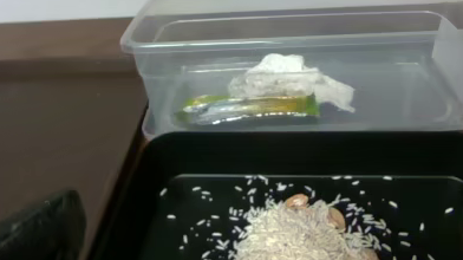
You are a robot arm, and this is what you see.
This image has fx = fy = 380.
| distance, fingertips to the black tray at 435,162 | 0.258 m. |
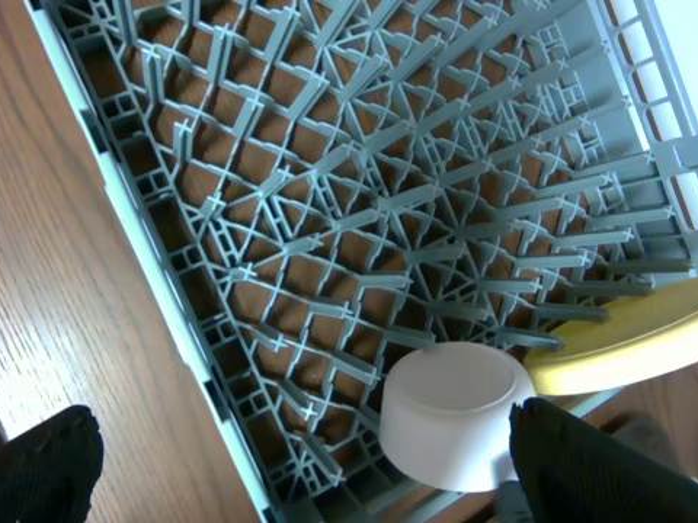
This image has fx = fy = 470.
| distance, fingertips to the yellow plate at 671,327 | 0.343 m. |
